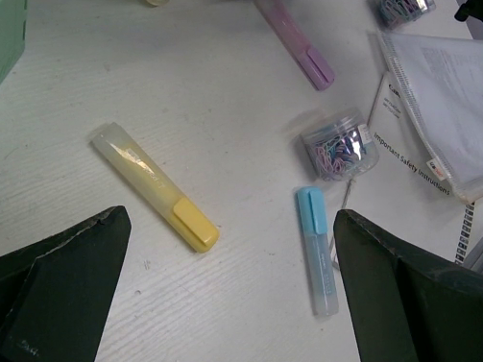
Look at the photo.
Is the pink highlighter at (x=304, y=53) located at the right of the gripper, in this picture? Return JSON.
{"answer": true}
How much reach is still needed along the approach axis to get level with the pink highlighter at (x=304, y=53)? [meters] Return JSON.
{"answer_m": 0.260}
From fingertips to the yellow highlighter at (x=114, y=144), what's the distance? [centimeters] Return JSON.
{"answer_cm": 15.2}
